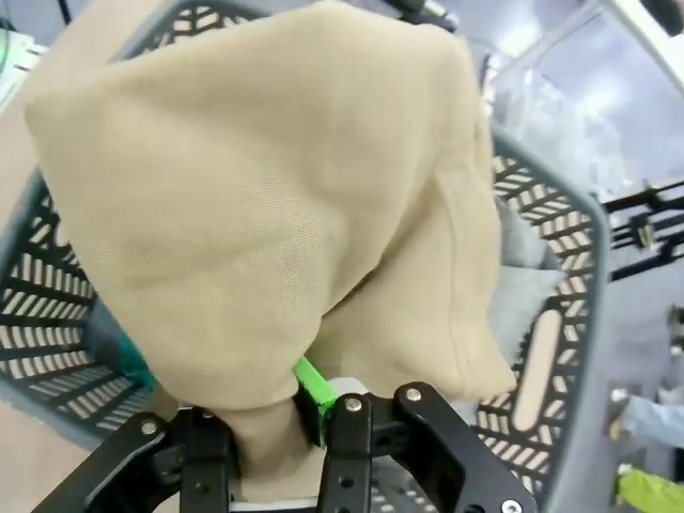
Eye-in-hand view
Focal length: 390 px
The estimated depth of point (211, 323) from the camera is 9.4 centimeters.
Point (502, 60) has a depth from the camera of 134.6 centimeters.
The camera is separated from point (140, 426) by 8.6 centimeters.
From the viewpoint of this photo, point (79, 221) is 8.0 centimeters away.
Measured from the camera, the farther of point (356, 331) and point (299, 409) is point (356, 331).
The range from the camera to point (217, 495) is 7.3 centimeters.
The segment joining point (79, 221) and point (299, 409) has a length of 8.2 centimeters.
